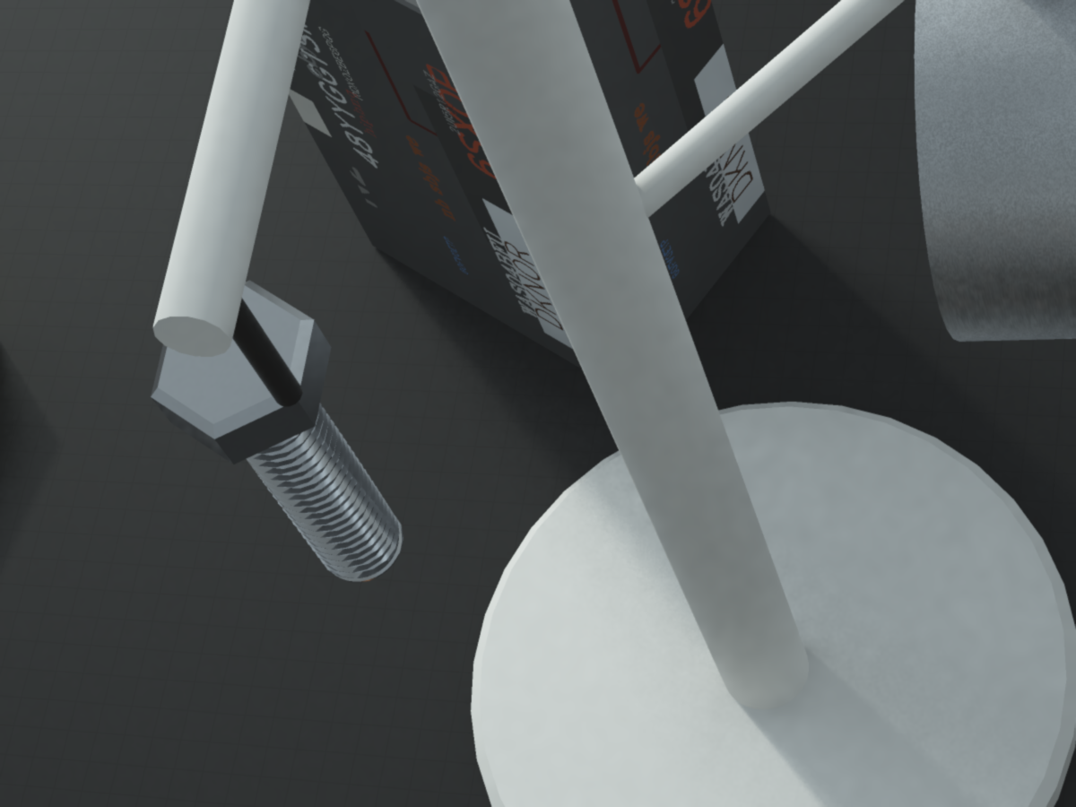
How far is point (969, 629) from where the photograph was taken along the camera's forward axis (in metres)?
0.601

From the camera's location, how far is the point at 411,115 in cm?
59.6

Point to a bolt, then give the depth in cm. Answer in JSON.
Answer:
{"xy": [285, 438], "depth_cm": 29.8}

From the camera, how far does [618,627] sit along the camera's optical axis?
623mm

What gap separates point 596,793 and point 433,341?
0.149 meters

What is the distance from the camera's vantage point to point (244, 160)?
27.2 cm

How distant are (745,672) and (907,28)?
21.5 centimetres

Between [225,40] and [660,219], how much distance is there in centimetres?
35.9

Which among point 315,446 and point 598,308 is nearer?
point 315,446

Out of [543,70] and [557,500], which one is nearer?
[543,70]

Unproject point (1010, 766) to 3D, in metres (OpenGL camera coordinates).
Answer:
(0.111, -0.085, -0.583)

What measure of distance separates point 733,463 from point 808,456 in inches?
5.04

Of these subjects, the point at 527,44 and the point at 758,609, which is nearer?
the point at 527,44

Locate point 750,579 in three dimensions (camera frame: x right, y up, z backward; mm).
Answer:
(46, -38, -542)

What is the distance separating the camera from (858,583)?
2.012 ft

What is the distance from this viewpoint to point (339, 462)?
0.319 meters

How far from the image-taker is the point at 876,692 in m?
0.599

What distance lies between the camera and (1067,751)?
0.584 metres
